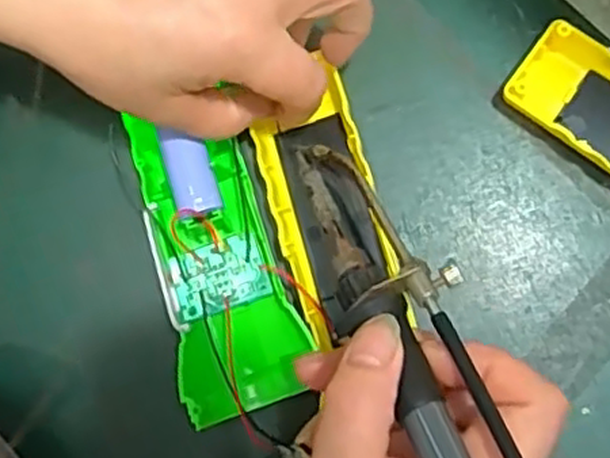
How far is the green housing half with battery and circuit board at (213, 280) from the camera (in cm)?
31.0
